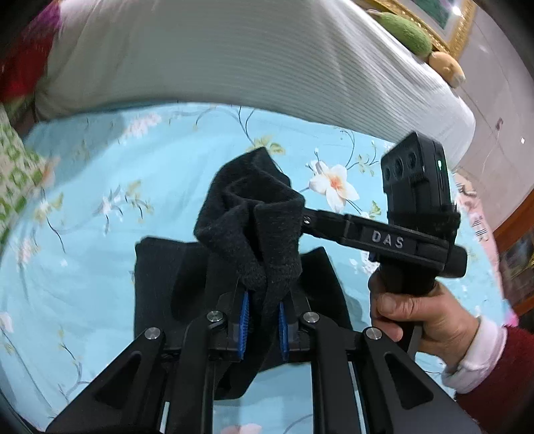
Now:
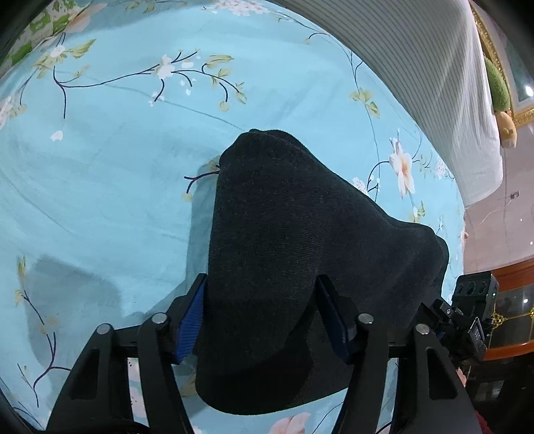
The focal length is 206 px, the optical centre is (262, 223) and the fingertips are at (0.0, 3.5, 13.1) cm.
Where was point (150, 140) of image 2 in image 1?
[108, 256]
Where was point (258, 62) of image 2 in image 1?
[158, 175]
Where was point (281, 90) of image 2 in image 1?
[176, 188]
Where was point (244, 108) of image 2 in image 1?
[153, 217]
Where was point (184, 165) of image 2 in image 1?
[127, 265]
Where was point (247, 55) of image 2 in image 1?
[150, 171]
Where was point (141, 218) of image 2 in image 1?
[112, 298]
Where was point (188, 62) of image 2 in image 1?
[117, 196]
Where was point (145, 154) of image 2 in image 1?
[108, 264]
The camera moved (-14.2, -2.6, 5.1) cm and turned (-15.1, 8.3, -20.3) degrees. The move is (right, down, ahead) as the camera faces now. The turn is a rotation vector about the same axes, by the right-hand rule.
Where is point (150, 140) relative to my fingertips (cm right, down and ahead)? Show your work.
Match in image 1: (108, 256)
Lens distortion: too large to triangulate
Depth by eye: about 12.2 cm
Right of the camera: about -8.0 cm
Down from the camera: about -5.9 cm
Offset = (right, down, depth) - fingertips = (-8.0, -5.9, 12.2) - (0.0, 3.5, 13.1) = (-8.0, -9.4, -0.9) cm
Would the fingertips close on that exact spot? no
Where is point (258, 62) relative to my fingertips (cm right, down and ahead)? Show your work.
Match in image 1: (158, 175)
Lens distortion: too large to triangulate
Depth by eye: about 16.9 cm
Right of the camera: about -0.4 cm
Down from the camera: about -17.0 cm
Offset = (right, down, depth) - fingertips = (-0.4, -17.0, 16.9) - (0.0, 3.5, 13.1) = (-0.4, -20.5, 3.8) cm
Would the fingertips close on that exact spot? no
